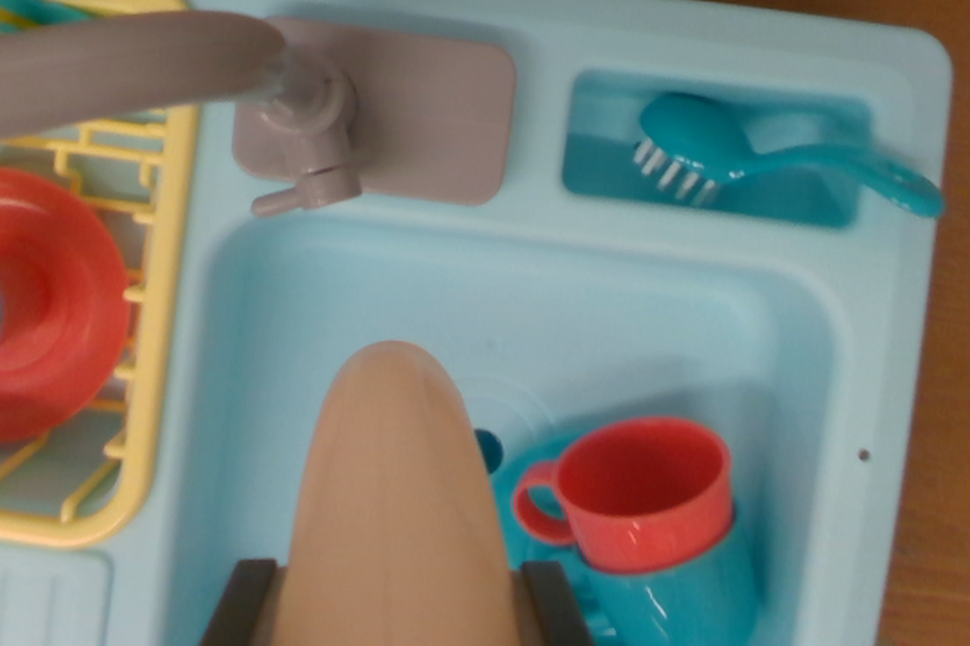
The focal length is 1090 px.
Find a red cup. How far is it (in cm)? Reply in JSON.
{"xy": [640, 485], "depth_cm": 38.4}
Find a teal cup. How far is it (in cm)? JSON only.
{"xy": [701, 602], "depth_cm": 36.0}
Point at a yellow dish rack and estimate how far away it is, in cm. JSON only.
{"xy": [65, 488], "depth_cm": 37.2}
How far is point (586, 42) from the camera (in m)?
0.34
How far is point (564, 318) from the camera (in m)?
0.41
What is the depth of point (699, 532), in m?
0.35
